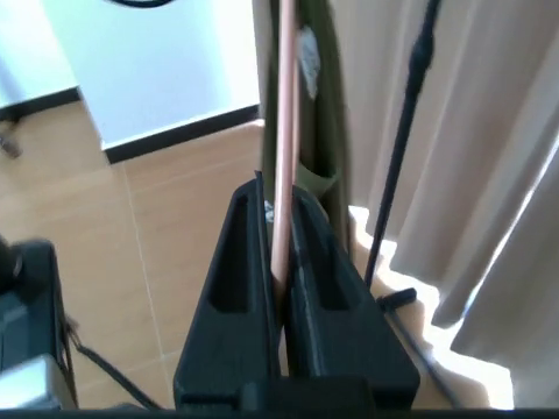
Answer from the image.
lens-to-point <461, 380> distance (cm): 97.5
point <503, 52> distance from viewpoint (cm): 59.2
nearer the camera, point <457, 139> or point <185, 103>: point <457, 139>
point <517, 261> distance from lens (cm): 78.2
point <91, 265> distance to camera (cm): 138.9
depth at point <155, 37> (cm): 156.2
